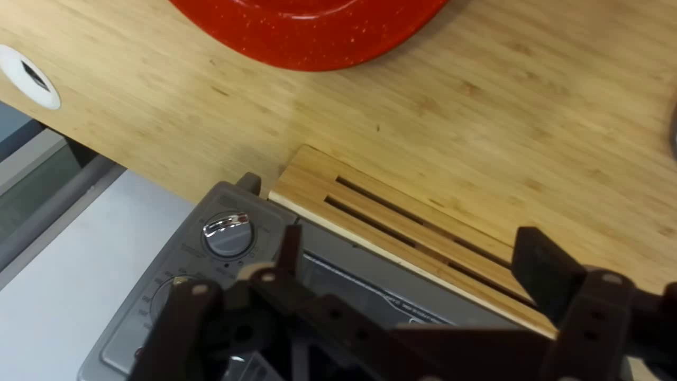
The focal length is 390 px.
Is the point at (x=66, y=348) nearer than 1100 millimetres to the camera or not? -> yes
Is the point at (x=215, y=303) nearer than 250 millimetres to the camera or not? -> yes
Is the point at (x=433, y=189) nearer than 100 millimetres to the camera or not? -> no
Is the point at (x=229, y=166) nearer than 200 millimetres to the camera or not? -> no
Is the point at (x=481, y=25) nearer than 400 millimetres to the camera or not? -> yes
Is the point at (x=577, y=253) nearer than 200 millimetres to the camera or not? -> no
